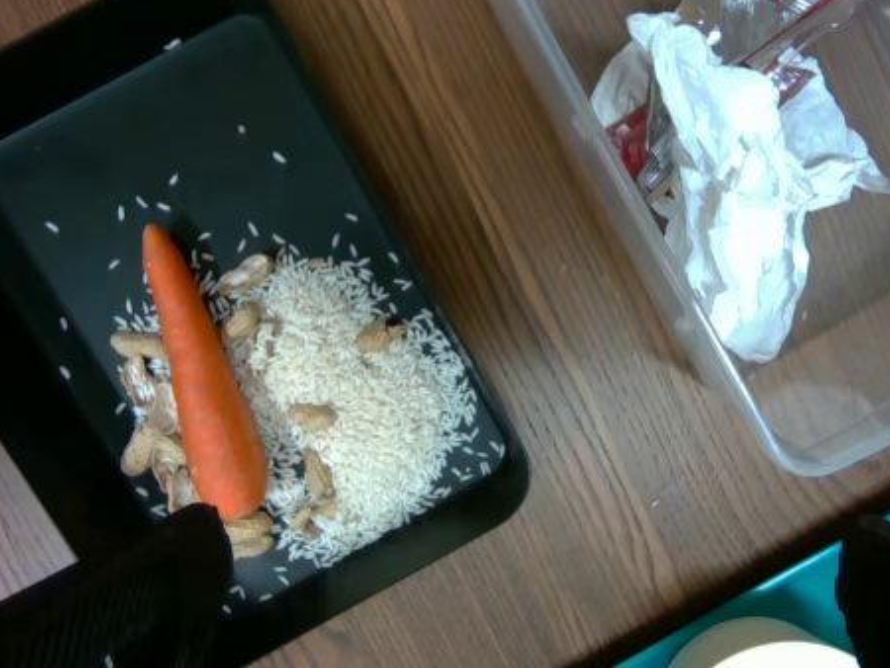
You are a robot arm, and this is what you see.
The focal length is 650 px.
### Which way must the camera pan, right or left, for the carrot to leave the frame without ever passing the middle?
right

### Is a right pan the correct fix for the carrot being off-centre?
no

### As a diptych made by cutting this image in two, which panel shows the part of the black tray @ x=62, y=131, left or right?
left

